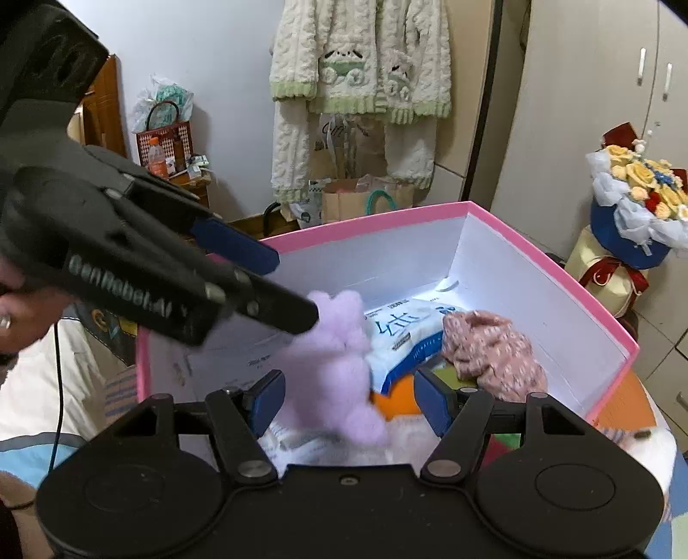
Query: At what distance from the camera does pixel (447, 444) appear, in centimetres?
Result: 6.5 centimetres
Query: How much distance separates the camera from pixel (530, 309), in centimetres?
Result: 24.3 centimetres
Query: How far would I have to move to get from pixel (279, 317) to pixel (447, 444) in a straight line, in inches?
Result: 3.5 inches
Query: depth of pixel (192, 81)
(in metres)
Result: 0.939 metres
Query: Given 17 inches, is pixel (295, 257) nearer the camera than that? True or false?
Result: true
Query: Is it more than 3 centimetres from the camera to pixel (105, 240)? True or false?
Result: true
